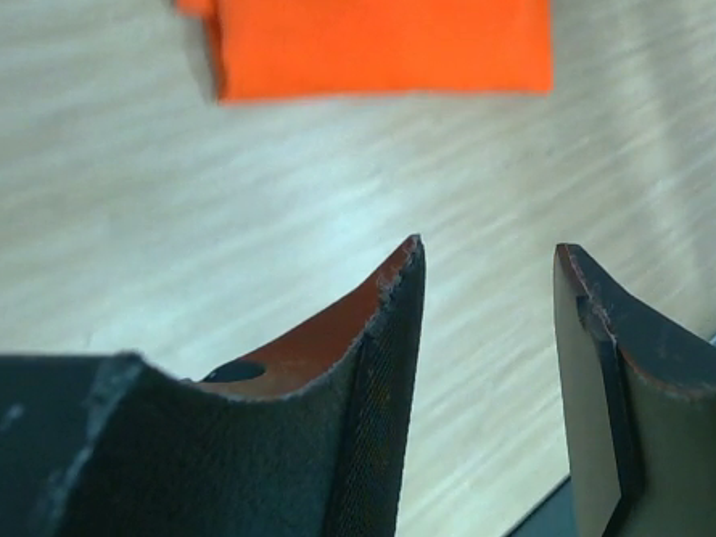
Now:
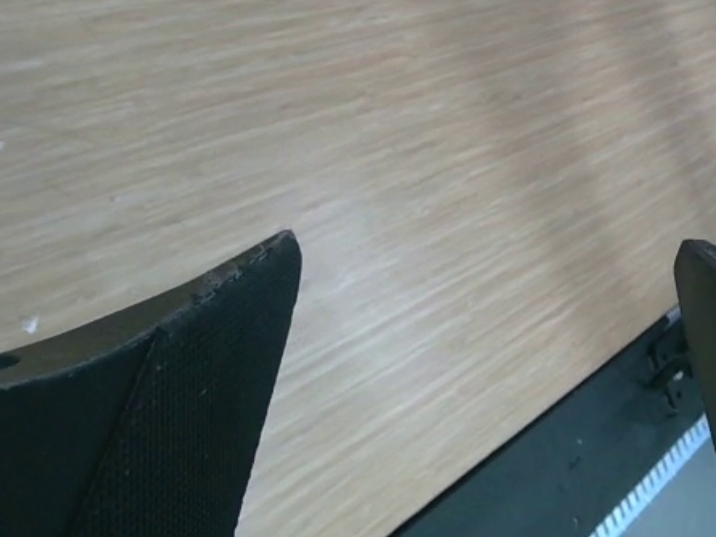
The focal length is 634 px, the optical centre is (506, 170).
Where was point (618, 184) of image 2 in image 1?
[648, 235]
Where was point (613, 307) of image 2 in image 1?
hidden
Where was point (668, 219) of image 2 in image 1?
[694, 266]
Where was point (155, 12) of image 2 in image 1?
[134, 99]
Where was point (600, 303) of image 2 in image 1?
hidden
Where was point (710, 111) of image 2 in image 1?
out of view
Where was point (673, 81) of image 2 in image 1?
[714, 110]
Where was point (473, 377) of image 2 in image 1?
[488, 465]
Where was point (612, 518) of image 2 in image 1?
out of view
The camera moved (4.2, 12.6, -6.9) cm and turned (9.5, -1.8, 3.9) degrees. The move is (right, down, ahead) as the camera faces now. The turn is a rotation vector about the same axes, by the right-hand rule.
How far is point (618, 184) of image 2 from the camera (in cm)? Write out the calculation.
In image 1: (648, 235)
Lens distortion: small
Corrected for the turn = (648, 235) rotated by (-9.5, 1.8, -3.9) degrees = (682, 334)
Shift in y = 334 − 184 = 150 px
Pixels from centre = 334 − 170 = 164 px
Depth = (focal length × move down − pixels from centre × move ahead) ÷ shift = (634 × 12.6 − 164 × (-6.9)) ÷ 150 = (7988.4 − (-1131.6)) ÷ 150 = 9120 ÷ 150 = 60.8 cm
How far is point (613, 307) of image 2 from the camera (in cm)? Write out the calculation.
In image 1: hidden, so can't triangulate
Depth ≈ 57.5 cm
